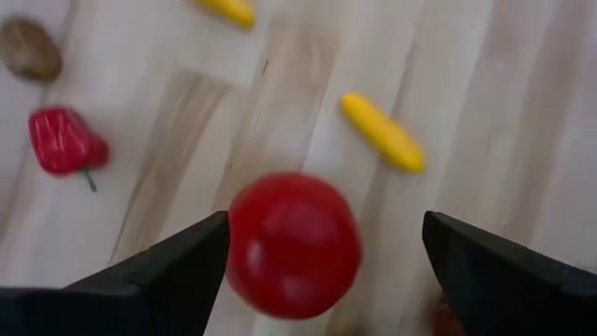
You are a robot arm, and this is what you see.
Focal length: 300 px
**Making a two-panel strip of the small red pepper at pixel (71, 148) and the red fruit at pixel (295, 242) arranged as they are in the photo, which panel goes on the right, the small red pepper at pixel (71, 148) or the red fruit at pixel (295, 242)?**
the red fruit

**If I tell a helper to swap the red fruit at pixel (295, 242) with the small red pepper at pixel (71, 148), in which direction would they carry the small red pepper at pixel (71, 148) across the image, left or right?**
right

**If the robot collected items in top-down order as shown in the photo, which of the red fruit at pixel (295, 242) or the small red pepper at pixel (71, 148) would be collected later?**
the red fruit

